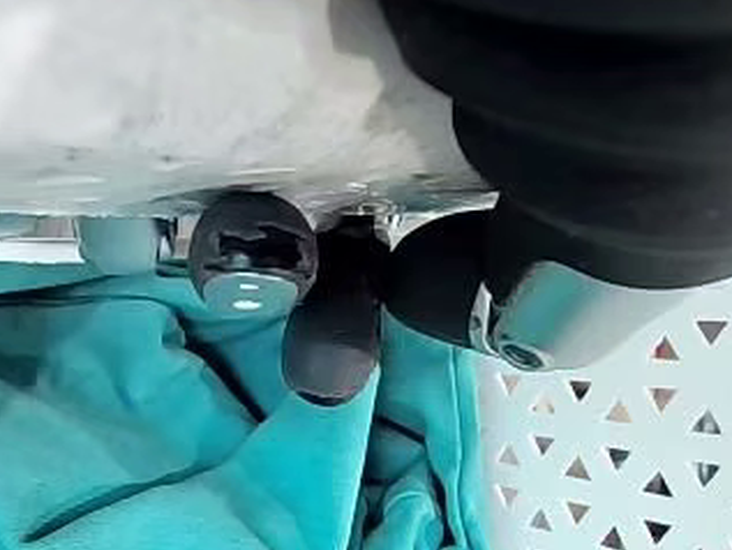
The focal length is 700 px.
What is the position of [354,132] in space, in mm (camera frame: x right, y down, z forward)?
(-2, -17, 84)

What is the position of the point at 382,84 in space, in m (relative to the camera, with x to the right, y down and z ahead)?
(0.002, -0.021, 0.077)

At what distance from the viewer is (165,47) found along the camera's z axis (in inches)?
2.33

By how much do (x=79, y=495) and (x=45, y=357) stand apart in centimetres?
3.2

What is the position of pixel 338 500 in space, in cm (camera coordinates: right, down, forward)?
(-0.7, 4.9, 15.6)

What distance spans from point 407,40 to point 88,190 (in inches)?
1.76

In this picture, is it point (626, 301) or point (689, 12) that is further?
point (626, 301)

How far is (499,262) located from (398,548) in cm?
8.3

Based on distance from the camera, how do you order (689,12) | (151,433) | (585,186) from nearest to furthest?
1. (689,12)
2. (585,186)
3. (151,433)

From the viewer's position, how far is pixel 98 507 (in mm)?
138

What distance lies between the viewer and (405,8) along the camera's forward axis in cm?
6.3

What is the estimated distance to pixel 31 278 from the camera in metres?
0.147

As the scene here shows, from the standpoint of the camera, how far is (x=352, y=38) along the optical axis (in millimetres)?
70

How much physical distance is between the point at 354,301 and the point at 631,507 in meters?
0.101

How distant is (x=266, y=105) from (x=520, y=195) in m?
0.030

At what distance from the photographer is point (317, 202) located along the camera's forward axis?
0.107 metres

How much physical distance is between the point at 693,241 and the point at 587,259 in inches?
0.54

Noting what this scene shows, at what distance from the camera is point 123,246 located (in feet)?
0.384

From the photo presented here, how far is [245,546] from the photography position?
0.147 meters

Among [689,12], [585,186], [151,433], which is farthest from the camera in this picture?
[151,433]

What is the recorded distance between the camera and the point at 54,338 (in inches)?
5.95

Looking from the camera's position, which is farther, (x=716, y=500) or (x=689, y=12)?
(x=716, y=500)

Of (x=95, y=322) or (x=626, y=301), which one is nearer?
(x=626, y=301)
